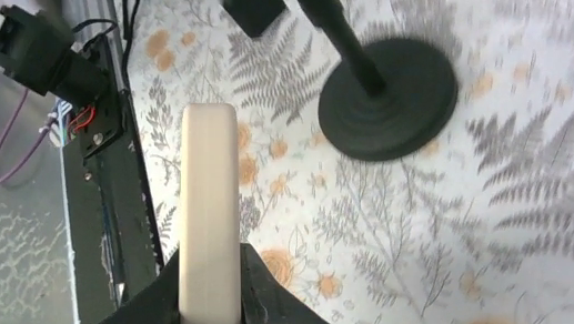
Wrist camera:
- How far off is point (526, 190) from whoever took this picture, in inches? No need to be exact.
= 14
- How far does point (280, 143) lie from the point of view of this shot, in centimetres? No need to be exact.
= 46
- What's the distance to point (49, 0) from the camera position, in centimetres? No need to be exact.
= 22
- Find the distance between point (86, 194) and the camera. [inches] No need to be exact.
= 22
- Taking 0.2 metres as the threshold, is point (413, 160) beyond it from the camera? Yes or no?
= Yes.
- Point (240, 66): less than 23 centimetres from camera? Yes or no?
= No.
